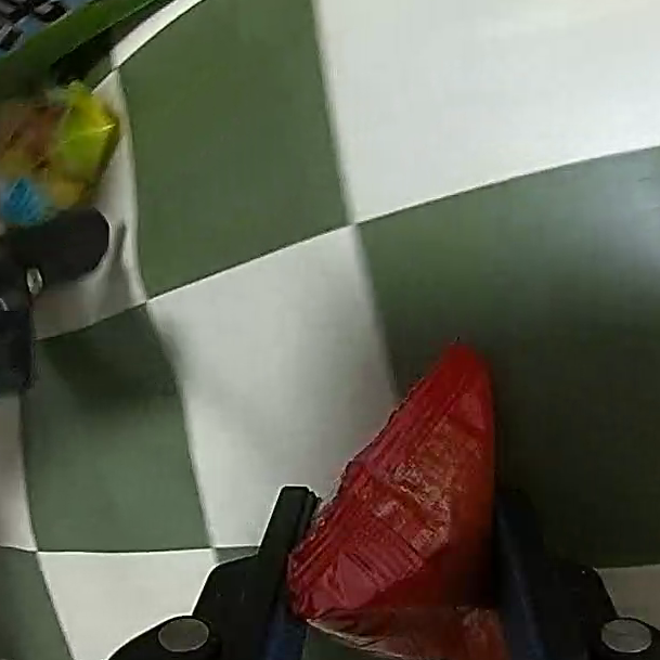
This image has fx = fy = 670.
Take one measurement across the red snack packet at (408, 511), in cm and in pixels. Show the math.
Physical size ≈ 2.7 cm
Edges: (316, 517), (492, 507)
Apparent size = √((492 - 316)² + (517 - 507)²) = 176 px
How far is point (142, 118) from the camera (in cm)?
17.0
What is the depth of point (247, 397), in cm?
16.1
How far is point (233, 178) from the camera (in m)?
0.15
